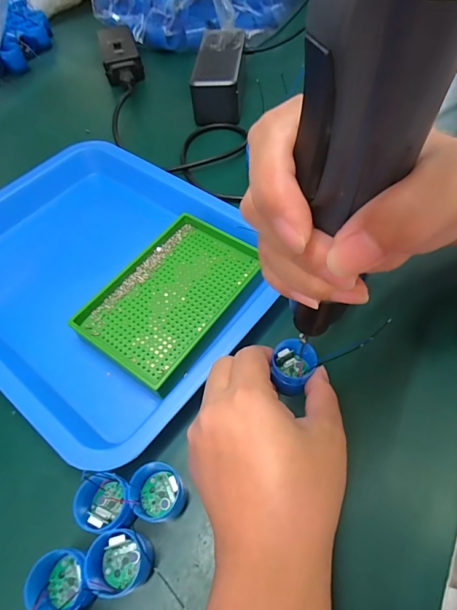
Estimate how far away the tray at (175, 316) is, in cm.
29.9
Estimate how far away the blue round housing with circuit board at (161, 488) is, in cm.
21.8
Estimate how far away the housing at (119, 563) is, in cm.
20.2
